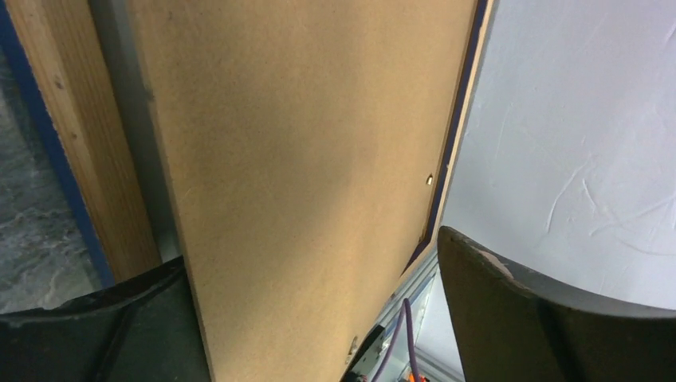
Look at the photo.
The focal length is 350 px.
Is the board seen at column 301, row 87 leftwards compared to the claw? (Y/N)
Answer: Y.
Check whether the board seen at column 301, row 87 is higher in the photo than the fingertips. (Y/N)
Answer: Y.
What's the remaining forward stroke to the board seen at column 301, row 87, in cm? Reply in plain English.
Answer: The remaining forward travel before the fingers are even with the board seen at column 301, row 87 is 3.4 cm.
